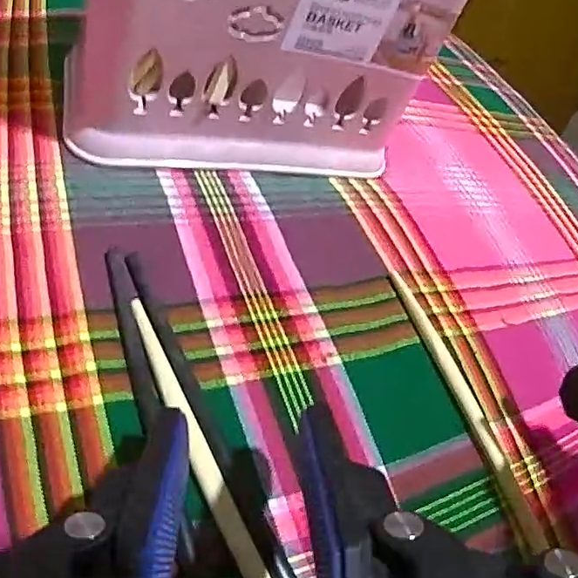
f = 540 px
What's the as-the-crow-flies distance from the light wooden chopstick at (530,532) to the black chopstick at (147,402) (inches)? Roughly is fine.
5 inches

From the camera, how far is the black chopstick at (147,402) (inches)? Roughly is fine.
6 inches

